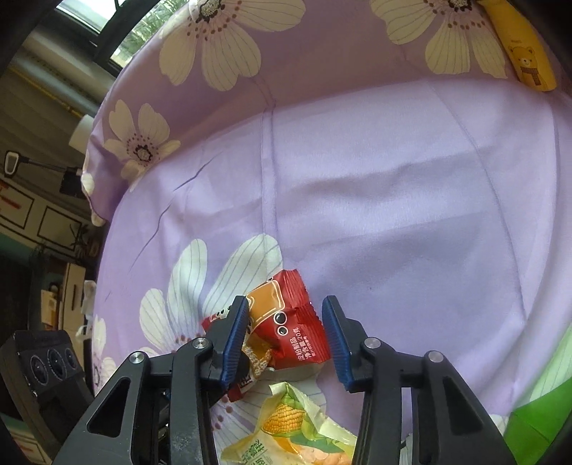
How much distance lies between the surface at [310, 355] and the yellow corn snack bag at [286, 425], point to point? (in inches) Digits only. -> 1.6
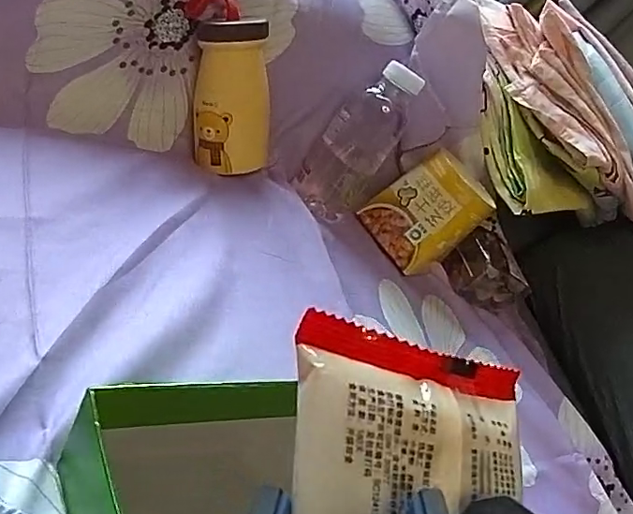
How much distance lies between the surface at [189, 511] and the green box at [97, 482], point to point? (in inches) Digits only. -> 3.4
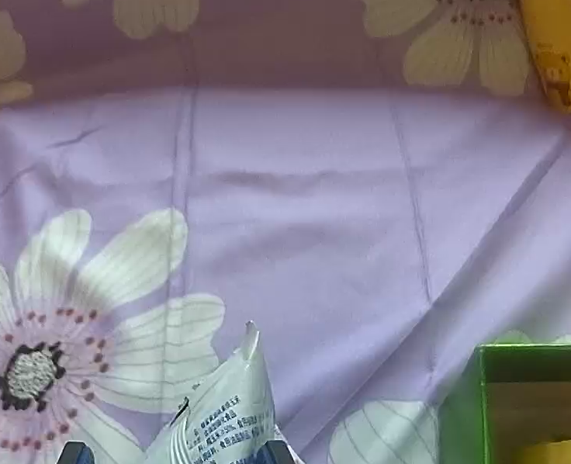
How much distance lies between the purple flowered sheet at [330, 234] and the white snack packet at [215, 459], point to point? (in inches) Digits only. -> 7.9
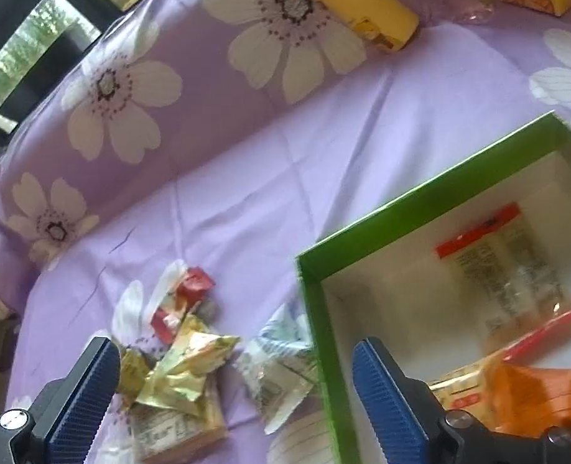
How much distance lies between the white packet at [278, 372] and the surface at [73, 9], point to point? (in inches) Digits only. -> 49.8
